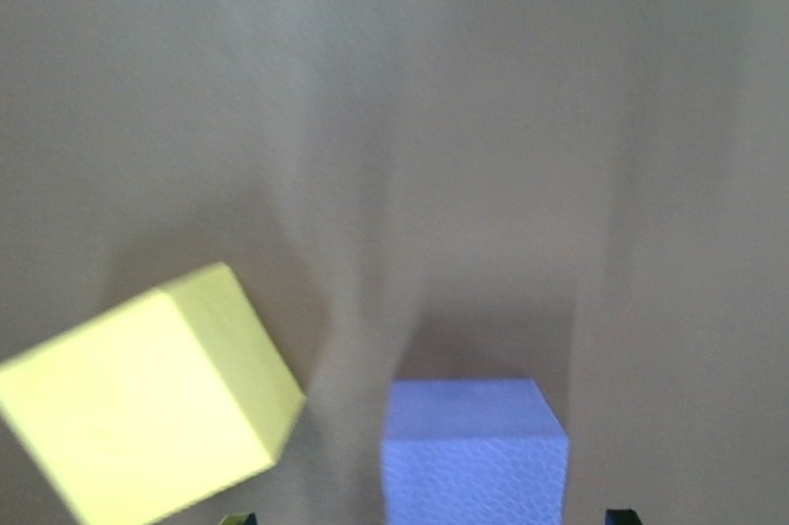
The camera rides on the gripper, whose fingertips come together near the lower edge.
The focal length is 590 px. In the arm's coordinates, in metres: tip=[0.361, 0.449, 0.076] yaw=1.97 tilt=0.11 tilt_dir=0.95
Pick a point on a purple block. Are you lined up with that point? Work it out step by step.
Purple block: pixel (474, 490)
Where the gripper would land: (431, 480)
Gap right in the image ≈ 0.014 m
Gap up in the image ≈ -0.004 m
Image right, in the arm's axes = (cos(yaw), sin(yaw)) = (cos(1.97), sin(1.97)) = (-0.389, 0.921)
Image up, in the arm's axes = (-sin(yaw), cos(yaw)) = (-0.921, -0.389)
Move = gap right * image right + gap up * image up = 0.014 * (-0.389, 0.921) + (-0.004) * (-0.921, -0.389) = (-0.002, 0.014) m
Goal = tip + move = (0.361, 0.449) + (-0.002, 0.014) = (0.359, 0.463) m
Distance to move = sqrt((-0.002)^2 + 0.014^2) = 0.014 m
Lined up (within 0.02 m)? 0.014 < 0.02, so yes
